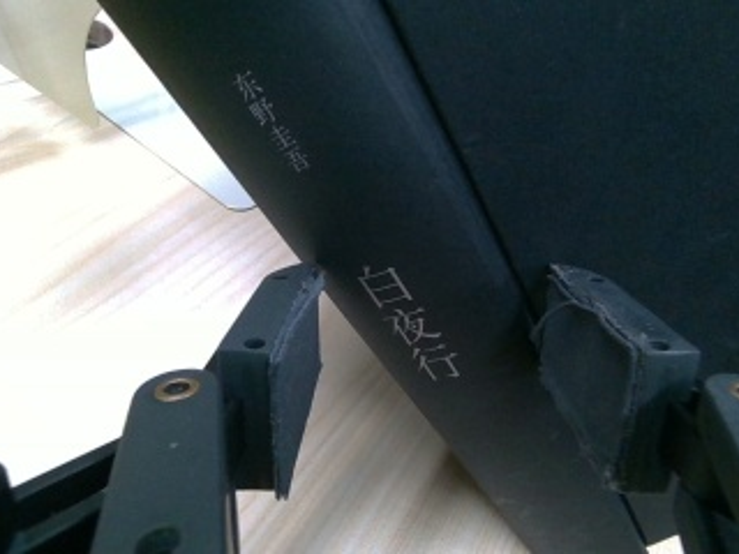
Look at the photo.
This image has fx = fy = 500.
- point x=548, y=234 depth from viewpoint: 10 cm
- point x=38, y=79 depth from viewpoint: 24 cm
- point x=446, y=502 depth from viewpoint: 17 cm
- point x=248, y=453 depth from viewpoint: 7 cm
